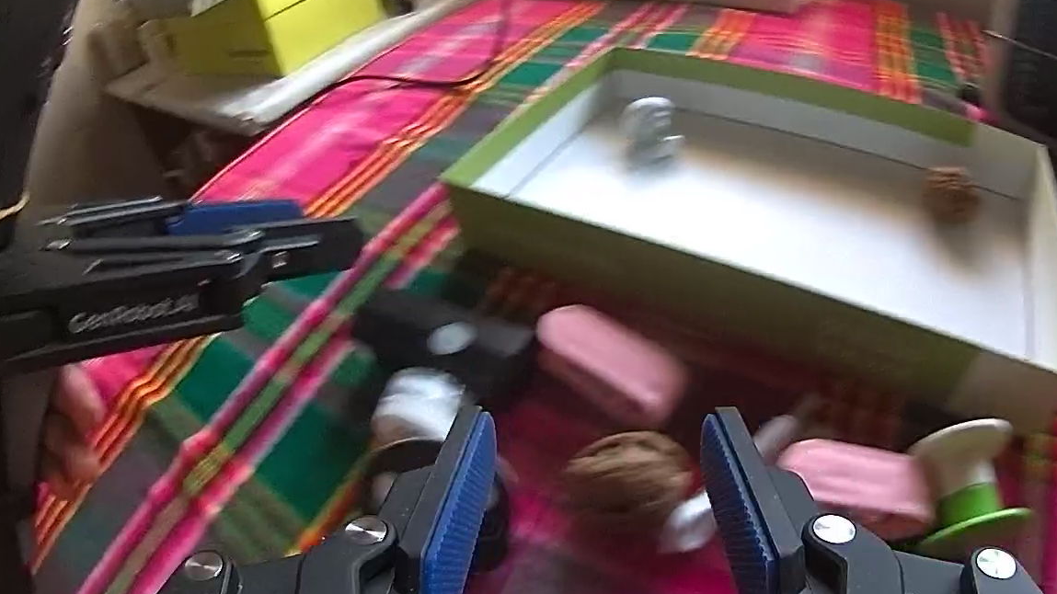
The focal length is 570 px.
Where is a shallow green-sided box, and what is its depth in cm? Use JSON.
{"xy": [686, 296], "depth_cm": 18.8}
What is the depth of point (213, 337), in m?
0.224
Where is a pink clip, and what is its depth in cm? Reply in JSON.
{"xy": [853, 481], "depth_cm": 13.0}
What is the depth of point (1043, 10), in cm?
21.0
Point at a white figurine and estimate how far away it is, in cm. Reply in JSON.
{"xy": [653, 131], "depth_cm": 27.3}
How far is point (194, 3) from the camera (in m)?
0.357
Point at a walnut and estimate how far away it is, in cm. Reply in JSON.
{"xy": [952, 192], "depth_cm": 20.9}
